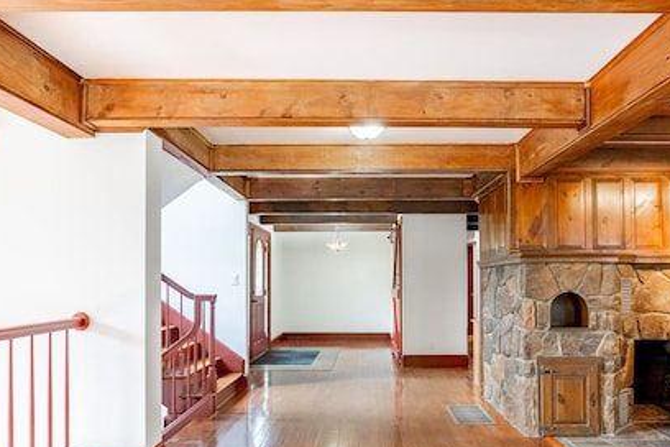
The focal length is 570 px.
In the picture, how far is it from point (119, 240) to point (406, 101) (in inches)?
79.3

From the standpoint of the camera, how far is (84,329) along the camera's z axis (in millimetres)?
3694

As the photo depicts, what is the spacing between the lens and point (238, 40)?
9.33 ft

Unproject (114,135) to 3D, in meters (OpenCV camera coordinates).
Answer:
(-1.41, -0.55, 3.83)

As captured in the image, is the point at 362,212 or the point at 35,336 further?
the point at 362,212

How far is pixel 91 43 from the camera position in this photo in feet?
9.77

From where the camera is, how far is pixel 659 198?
4707 millimetres

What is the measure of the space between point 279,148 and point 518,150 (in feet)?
6.61

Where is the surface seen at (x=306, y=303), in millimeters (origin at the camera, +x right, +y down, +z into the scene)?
(-596, 1715, 12153)

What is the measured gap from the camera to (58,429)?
145 inches

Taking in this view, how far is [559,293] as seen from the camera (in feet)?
15.3

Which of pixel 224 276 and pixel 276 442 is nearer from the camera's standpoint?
pixel 276 442

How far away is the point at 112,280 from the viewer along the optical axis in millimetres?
3733

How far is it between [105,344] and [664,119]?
4.04 metres

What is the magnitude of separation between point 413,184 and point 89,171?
378 centimetres

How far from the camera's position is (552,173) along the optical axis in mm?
4729

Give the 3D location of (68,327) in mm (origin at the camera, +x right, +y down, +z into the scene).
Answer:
(-1628, 647, 3582)

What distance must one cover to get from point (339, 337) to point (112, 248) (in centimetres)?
866

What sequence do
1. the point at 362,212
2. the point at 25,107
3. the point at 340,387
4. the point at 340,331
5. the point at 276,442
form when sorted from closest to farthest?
the point at 25,107 < the point at 276,442 < the point at 340,387 < the point at 362,212 < the point at 340,331

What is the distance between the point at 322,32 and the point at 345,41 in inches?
6.0

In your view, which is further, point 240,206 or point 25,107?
point 240,206

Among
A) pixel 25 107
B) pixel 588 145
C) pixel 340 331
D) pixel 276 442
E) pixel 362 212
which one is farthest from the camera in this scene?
pixel 340 331

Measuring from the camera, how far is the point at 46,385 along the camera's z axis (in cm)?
363
